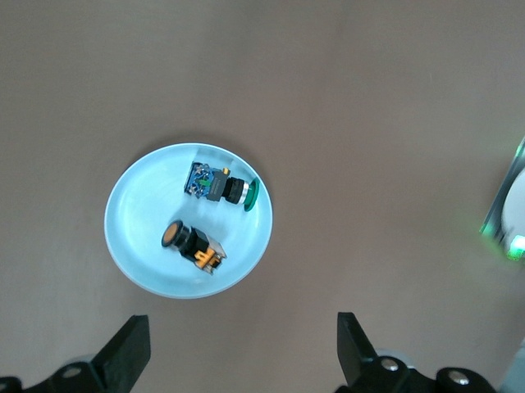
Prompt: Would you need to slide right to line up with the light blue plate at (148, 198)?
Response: No

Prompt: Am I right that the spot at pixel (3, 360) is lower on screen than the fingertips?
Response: Yes.

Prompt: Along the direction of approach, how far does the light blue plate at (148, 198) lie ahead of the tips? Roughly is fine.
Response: Approx. 8 in.

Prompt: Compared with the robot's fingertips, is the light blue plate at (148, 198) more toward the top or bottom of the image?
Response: Top.

